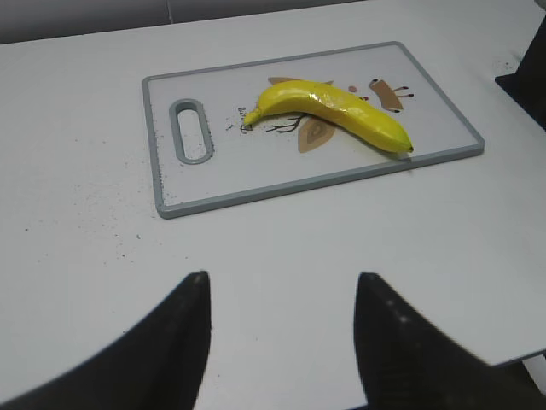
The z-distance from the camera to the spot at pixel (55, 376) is 32cm.
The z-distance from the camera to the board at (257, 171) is 45cm.
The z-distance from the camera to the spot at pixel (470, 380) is 7cm.
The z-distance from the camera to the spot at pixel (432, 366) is 7cm.
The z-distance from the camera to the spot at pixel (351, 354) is 33cm.
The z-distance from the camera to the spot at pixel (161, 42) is 62cm.
